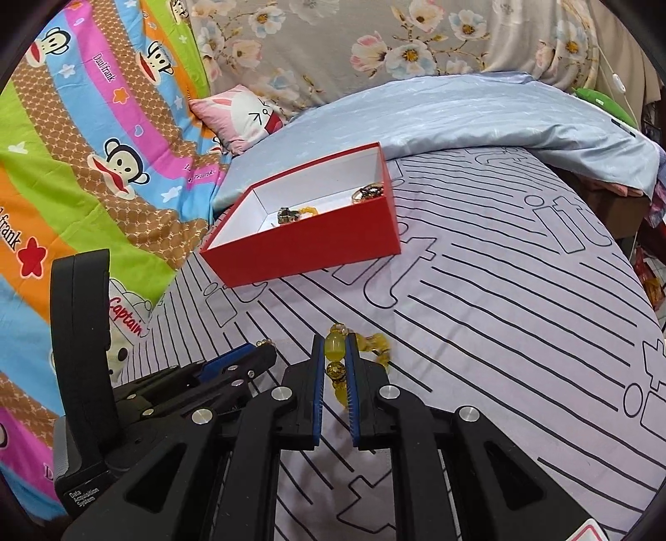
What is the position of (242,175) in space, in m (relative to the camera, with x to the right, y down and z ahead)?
(-0.236, -0.268, 0.596)

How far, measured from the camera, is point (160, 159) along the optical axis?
0.592 m

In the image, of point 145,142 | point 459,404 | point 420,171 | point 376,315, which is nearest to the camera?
point 459,404

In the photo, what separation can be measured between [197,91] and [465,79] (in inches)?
44.73

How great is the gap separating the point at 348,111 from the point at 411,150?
1.772ft

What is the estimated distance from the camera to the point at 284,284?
0.286 metres

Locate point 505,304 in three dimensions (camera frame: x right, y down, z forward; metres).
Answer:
(0.133, 0.019, 0.168)

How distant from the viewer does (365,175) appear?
37.2 cm

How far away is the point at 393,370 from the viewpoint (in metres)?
0.174

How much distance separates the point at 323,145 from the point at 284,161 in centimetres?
9.7

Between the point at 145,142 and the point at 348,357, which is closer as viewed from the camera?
the point at 348,357

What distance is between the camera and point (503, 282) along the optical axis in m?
0.181

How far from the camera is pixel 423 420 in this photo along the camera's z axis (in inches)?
2.52

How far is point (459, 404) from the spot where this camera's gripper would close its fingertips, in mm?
91

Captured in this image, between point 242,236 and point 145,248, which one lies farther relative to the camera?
point 145,248

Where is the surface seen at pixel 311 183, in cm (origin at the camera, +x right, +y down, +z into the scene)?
(-3.7, -15.5, 39.3)

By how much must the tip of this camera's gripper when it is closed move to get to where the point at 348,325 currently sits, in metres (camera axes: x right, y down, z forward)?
(0.010, 0.002, 0.089)

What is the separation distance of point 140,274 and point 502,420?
55.6 cm

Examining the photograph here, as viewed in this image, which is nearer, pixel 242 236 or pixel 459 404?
pixel 459 404

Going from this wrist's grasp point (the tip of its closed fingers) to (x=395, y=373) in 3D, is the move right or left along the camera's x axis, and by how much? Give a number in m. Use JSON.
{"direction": "right", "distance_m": 0.042}

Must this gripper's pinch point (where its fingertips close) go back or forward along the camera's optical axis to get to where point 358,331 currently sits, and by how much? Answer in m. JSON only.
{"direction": "forward", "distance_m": 0.080}

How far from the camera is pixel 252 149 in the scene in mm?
867

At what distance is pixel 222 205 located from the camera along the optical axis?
55.5 cm

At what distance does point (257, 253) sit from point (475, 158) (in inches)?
13.89

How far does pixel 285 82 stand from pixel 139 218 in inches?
37.10

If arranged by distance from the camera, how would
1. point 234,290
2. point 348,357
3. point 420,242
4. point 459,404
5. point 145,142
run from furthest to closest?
point 145,142
point 234,290
point 420,242
point 459,404
point 348,357

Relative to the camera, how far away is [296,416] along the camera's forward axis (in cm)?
7.2
